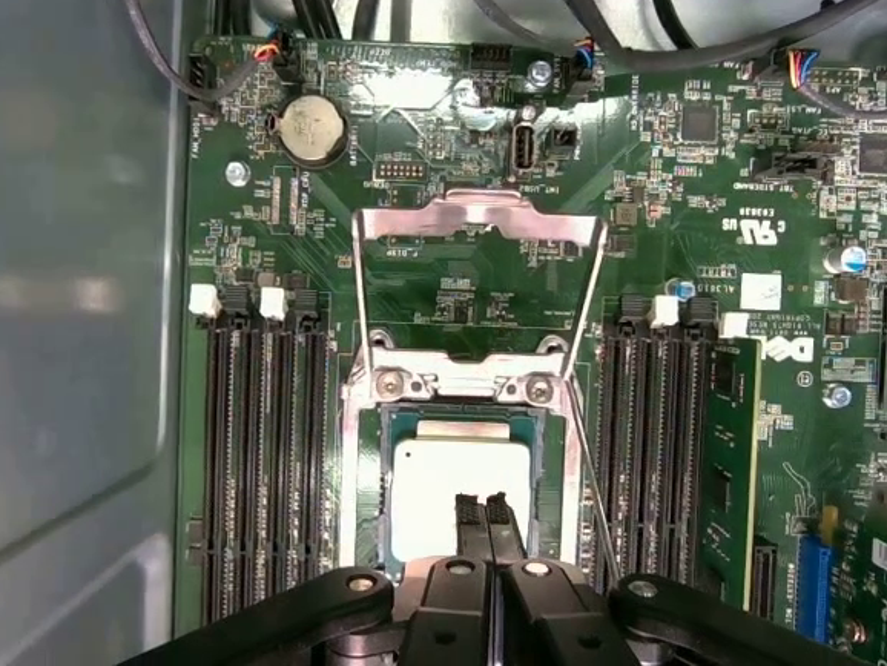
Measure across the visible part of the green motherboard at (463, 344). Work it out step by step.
Real size ~ 22.6 cm
Edge pixels: (184, 332), (882, 362)
Size in pixels = sqrt((882 - 184)**2 + (362 - 332)**2) = 699 px
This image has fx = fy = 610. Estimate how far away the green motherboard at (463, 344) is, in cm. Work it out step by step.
Depth = focal length * real size / size in pixels = 610 * 22.6 / 699 = 19.7 cm
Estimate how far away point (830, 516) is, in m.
0.191
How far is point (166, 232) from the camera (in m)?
0.186
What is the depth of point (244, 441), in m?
0.193
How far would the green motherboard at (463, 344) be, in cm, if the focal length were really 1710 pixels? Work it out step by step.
Depth = focal length * real size / size in pixels = 1710 * 22.6 / 699 = 55.3 cm
